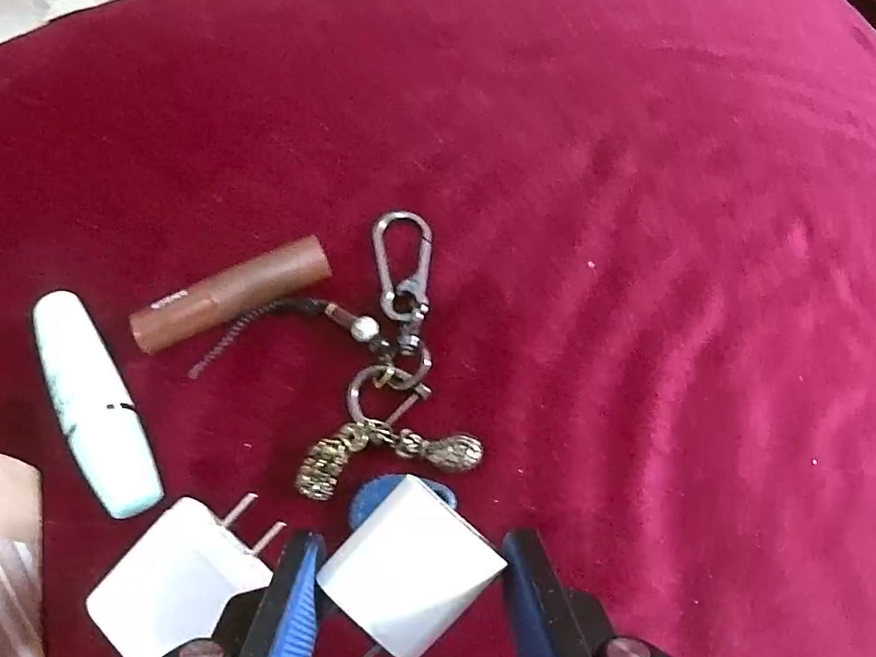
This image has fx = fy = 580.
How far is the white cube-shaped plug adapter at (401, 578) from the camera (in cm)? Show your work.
Actual span ≈ 2.7 cm
Edges: (358, 625), (460, 517)
Span in pixels = √((460 - 358)² + (625 - 517)²) = 149 px
Depth = focal length · actual span / span in pixels = 580 · 2.7 / 149 = 10.5 cm
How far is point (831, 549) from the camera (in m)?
0.181
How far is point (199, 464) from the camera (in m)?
0.187
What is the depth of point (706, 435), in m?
0.193
